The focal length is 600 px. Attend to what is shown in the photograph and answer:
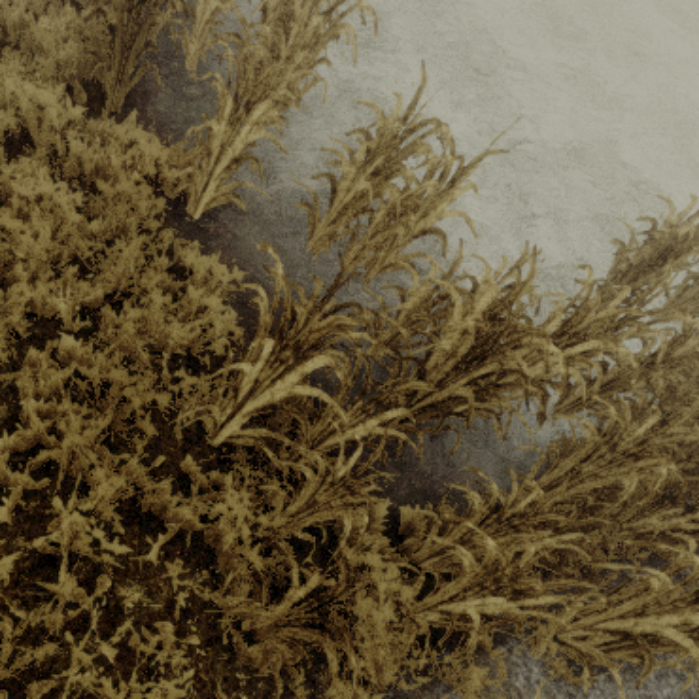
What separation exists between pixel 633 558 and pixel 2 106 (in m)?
6.47

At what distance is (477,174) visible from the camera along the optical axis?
27.9ft

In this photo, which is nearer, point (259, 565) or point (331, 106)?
point (259, 565)

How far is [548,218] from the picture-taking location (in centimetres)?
879

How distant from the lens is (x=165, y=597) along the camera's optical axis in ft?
12.6

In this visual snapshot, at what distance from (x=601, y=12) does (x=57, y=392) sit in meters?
14.5

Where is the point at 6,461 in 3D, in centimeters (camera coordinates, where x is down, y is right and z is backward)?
(75, -228, -367)

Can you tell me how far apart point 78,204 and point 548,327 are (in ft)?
12.5

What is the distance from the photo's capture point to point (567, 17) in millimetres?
13062

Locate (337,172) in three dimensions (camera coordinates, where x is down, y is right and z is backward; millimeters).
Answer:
(-2008, -191, -7079)

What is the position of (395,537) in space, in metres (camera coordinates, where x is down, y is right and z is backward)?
(1.54, 0.34, -4.99)

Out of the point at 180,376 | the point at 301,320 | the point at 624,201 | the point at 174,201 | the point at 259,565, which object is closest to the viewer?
the point at 301,320

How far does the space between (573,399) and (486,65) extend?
6.34 meters

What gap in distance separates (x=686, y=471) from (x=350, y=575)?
333 centimetres

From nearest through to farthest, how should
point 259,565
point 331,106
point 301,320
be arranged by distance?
1. point 301,320
2. point 259,565
3. point 331,106

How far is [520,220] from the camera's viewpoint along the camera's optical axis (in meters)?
8.44

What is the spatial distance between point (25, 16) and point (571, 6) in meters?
11.5

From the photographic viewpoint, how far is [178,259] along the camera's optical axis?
5219 millimetres

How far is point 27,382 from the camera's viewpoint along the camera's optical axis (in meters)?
3.72

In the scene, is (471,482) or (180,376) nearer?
(180,376)

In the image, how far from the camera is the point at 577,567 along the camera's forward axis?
4992 mm

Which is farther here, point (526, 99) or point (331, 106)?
point (526, 99)

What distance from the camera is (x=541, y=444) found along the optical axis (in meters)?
6.43
